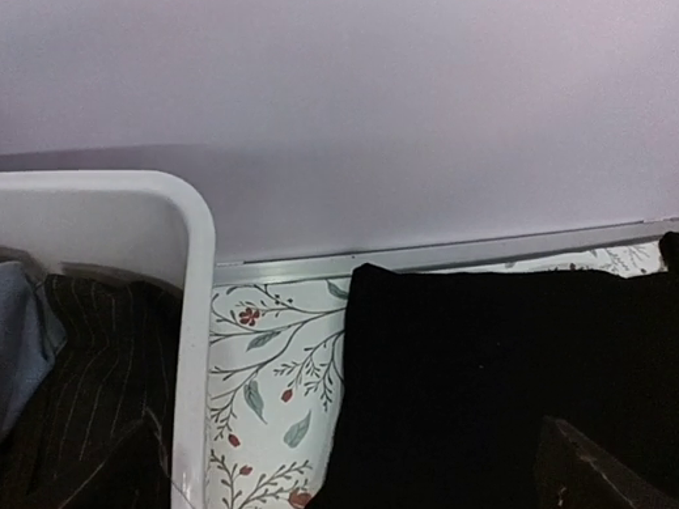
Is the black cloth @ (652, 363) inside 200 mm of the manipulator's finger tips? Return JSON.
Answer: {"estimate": false}
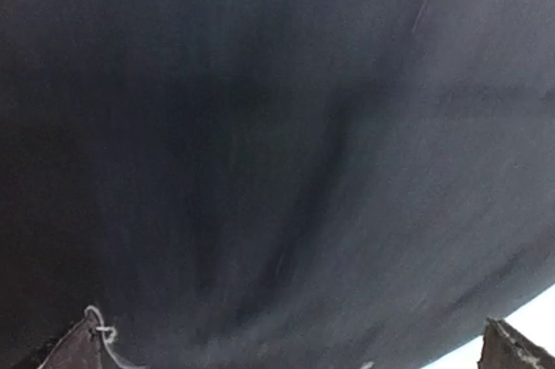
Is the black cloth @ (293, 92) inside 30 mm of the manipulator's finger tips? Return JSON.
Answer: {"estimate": false}
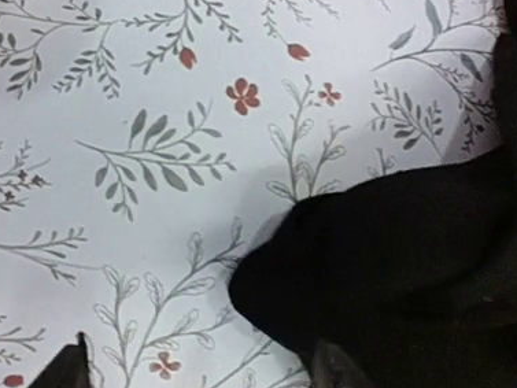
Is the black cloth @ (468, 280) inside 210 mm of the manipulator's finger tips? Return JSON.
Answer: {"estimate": true}
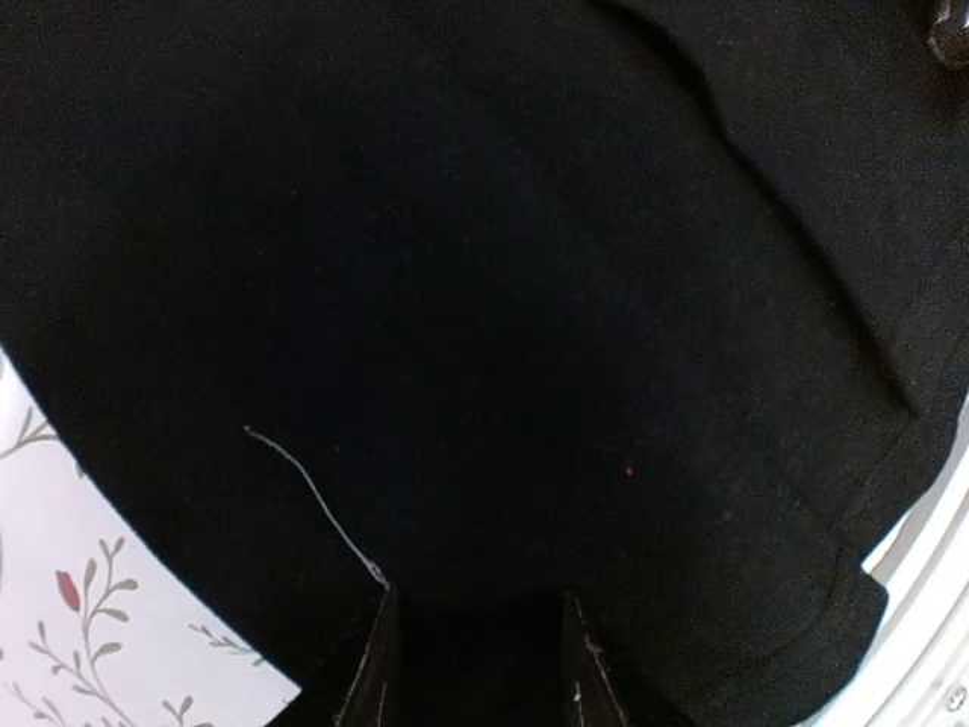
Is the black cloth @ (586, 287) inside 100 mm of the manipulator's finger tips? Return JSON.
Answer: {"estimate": true}
